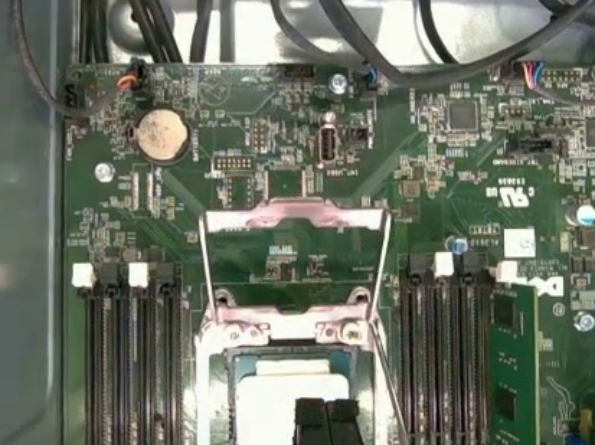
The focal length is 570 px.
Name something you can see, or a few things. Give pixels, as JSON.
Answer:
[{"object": "cpu cover", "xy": [298, 219]}]

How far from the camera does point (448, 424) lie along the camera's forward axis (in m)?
0.231

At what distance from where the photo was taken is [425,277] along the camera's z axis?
0.227m

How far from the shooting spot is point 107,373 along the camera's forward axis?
226 mm

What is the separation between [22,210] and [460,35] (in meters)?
0.192

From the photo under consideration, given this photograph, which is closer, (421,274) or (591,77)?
(421,274)

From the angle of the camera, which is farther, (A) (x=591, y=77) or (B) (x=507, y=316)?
(A) (x=591, y=77)

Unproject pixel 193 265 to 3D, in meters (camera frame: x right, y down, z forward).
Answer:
(-0.041, 0.017, 0.229)

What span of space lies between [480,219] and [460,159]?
0.026m

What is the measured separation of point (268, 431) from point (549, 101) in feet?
0.578

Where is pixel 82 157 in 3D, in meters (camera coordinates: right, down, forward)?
(-0.086, -0.026, 0.227)

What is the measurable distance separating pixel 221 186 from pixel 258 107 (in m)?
0.036

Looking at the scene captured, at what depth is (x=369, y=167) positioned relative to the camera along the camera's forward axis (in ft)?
0.765

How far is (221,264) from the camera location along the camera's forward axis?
23.0 cm

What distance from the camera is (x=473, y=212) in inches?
9.26

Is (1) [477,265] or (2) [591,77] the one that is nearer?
(1) [477,265]

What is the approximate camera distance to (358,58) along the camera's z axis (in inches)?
9.41

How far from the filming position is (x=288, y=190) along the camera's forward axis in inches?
9.11
